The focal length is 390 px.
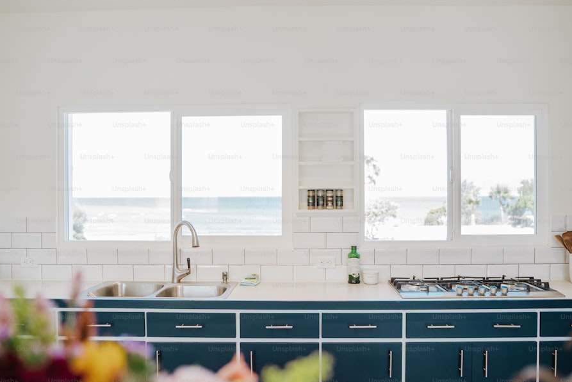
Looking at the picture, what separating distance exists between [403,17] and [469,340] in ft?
7.54

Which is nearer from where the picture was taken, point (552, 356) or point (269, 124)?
point (552, 356)

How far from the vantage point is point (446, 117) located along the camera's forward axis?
3.02 meters

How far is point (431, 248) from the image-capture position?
9.63 feet

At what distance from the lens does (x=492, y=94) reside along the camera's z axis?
9.72 feet

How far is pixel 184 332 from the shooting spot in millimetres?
2378

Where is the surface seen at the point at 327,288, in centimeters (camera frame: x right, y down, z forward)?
(29, 67, 270)

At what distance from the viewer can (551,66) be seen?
9.69 feet

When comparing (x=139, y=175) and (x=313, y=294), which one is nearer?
(x=313, y=294)

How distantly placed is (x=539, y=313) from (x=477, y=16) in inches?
84.3

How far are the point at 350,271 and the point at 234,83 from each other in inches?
64.7

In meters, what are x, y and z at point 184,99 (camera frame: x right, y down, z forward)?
(-0.77, -0.70, 3.01)

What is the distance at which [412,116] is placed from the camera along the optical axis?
303 cm

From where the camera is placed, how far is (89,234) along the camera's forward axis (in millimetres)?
3097

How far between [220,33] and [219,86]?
41cm

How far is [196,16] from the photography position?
3.03 metres

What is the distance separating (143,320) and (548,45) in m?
3.45

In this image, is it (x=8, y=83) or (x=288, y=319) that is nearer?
(x=288, y=319)

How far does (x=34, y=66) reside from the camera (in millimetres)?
3081

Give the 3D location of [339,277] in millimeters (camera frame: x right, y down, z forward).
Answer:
(401, 642, 2920)

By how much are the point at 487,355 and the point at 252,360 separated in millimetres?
1405
